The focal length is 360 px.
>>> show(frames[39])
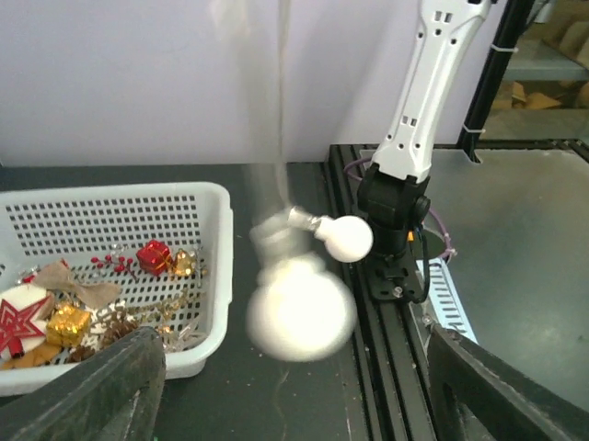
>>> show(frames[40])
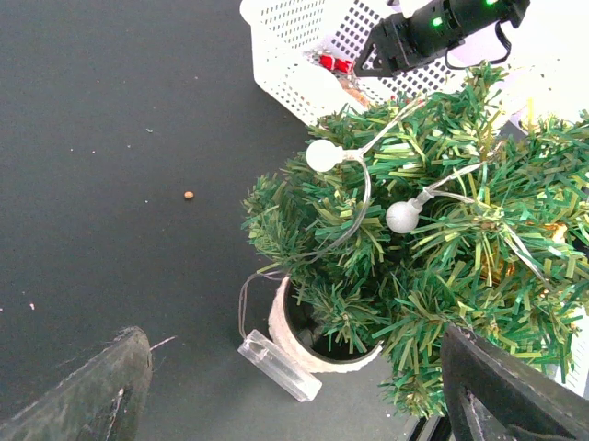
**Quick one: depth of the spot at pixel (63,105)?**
40.0 cm

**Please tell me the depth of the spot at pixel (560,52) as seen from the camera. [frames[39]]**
200.7 cm

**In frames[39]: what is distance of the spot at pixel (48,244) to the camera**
50.5 cm

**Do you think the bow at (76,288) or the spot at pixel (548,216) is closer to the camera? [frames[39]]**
the bow at (76,288)

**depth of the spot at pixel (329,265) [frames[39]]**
53.2 cm

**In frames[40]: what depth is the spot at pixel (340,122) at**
20.1 cm

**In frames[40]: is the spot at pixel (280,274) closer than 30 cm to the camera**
no

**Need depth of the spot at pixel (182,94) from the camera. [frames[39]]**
69.3 cm

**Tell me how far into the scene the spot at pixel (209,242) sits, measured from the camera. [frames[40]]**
37.6 cm

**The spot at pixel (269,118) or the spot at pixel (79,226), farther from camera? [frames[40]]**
the spot at pixel (269,118)

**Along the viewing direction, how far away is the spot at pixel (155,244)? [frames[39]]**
49.5 cm

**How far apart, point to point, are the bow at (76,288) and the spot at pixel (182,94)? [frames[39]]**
41.0 cm

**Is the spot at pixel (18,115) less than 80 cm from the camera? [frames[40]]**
yes

